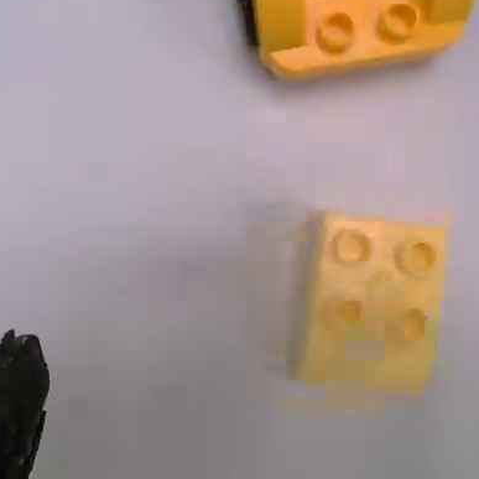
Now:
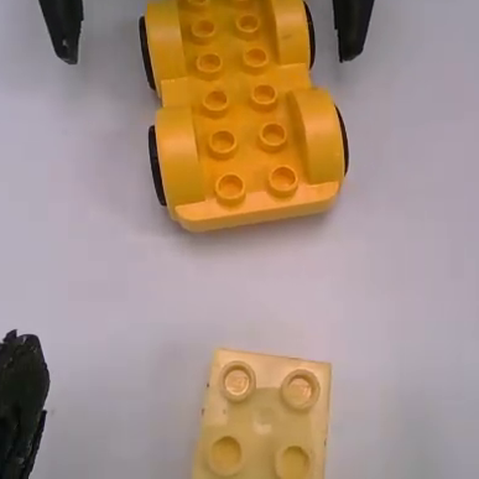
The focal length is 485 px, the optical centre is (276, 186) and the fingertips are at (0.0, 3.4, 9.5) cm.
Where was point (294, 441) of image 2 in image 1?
[412, 305]
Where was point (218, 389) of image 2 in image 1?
[332, 255]
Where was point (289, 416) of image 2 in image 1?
[406, 281]
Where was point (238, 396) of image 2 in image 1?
[353, 263]
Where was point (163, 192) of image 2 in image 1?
[257, 33]
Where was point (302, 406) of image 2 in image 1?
[419, 272]
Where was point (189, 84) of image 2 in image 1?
out of view
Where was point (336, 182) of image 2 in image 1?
[462, 21]
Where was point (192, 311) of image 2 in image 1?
[286, 167]
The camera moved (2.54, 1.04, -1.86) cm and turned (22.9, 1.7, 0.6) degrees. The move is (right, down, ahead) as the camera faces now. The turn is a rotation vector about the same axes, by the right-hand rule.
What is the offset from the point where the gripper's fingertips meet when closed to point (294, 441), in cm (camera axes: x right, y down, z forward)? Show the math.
In image 1: (412, 305)
Lens distortion: small
With the camera's turn undone = (412, 305) rotated by (-22.9, -1.7, -0.6) degrees = (426, 543)
Parallax in x = 426 − 294 = 132 px
Pixels from centre = 426 − 276 = 150 px
Depth = (focal length × move right − pixels from centre × move ahead) ÷ parallax = (485 × 2.54 − 150 × (-1.86)) ÷ 132 = (1231.9 − (-279)) ÷ 132 = 1510.9 ÷ 132 = 11.4 cm
Right of the camera = (x − centre x) × depth ÷ focal length = (294 − 276) × 11.4 ÷ 485 = 0.4 cm
Down from the camera = (y − centre y) × depth ÷ focal length = (441 − 186) × 11.4 ÷ 485 = 6.0 cm
Offset = (right, down, depth) − fingertips = (0.4, 6.0, 11.4) − (0.0, 3.4, 9.5) = (0.4, 2.6, 1.9) cm
Between the fingers? no
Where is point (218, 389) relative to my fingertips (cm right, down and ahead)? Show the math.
In image 1: (332, 255)
Lens distortion: small
With the camera's turn undone = (332, 255) rotated by (-22.9, -1.7, -0.6) degrees = (327, 476)
Parallax in x = 327 − 218 = 109 px
Pixels from centre = 327 − 276 = 51 px
Depth = (focal length × move right − pixels from centre × move ahead) ÷ parallax = (485 × 2.54 − 51 × (-1.86)) ÷ 109 = (1231.9 − (-94.86)) ÷ 109 = 1326.76 ÷ 109 = 12.2 cm
Right of the camera = (x − centre x) × depth ÷ focal length = (218 − 276) × 12.2 ÷ 485 = -1.5 cm
Down from the camera = (y − centre y) × depth ÷ focal length = (389 − 186) × 12.2 ÷ 485 = 5.1 cm
Offset = (right, down, depth) − fingertips = (-1.5, 5.1, 12.2) − (0.0, 3.4, 9.5) = (-1.5, 1.7, 2.7) cm
Between the fingers? no
